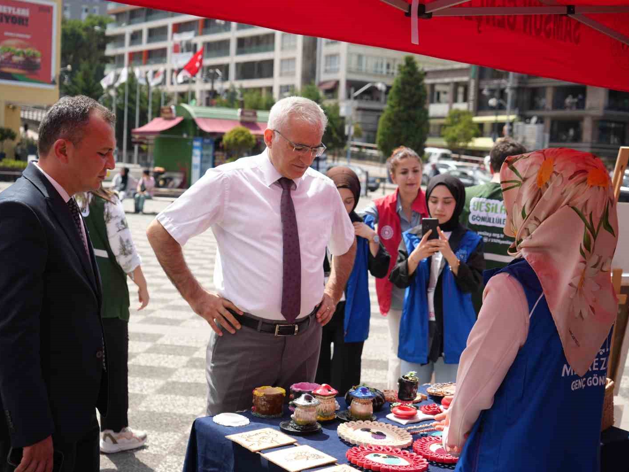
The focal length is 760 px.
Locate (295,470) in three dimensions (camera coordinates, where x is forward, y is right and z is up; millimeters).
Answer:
(2544, -62, -787)

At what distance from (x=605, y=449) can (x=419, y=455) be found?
0.76m

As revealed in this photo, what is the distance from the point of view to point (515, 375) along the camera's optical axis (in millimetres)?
2253

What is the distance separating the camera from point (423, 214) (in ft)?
18.1

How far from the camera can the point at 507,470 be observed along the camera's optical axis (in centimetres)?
223

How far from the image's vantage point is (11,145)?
1876 inches

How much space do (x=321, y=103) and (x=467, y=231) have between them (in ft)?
215

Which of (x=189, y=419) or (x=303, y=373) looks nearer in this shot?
(x=303, y=373)

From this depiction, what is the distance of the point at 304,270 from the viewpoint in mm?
3561

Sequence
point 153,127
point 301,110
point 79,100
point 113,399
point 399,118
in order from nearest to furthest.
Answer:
point 79,100
point 301,110
point 113,399
point 153,127
point 399,118

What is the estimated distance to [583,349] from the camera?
229 cm

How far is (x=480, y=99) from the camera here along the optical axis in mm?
73258

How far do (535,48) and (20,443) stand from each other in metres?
2.95

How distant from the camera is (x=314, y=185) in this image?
377cm

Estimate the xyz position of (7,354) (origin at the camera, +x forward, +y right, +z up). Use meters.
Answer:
(2.33, -0.94, -0.36)

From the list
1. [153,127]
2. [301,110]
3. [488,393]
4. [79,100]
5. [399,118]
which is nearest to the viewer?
[488,393]

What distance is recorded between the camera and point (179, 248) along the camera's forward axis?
3.49m

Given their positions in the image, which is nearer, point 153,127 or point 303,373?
point 303,373

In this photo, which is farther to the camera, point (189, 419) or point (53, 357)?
point (189, 419)

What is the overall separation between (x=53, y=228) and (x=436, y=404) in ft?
6.13

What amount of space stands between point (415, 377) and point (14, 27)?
5198 centimetres

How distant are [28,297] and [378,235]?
3359 millimetres

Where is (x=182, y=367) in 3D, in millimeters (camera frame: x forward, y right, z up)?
(7151, -1245, -1239)
